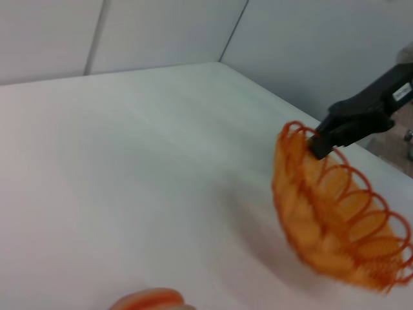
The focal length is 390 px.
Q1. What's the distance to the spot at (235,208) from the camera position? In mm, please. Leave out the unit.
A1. 399

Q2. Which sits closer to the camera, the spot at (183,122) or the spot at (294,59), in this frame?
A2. spot at (183,122)

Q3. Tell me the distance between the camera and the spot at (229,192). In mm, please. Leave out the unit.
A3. 419

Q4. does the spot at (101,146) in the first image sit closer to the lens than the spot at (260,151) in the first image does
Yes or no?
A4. Yes.

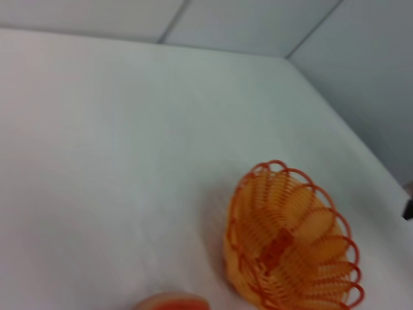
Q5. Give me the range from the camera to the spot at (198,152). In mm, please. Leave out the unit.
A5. 401

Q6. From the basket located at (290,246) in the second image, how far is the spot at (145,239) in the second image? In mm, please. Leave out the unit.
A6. 153

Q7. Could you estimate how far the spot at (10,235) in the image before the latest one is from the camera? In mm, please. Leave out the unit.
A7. 263

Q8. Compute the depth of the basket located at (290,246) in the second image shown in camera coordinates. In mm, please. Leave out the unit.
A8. 374

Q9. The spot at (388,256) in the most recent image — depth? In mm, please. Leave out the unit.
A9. 521

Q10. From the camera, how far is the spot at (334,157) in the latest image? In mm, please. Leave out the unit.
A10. 621

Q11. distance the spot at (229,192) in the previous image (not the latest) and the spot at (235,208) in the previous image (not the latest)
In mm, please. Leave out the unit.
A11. 24

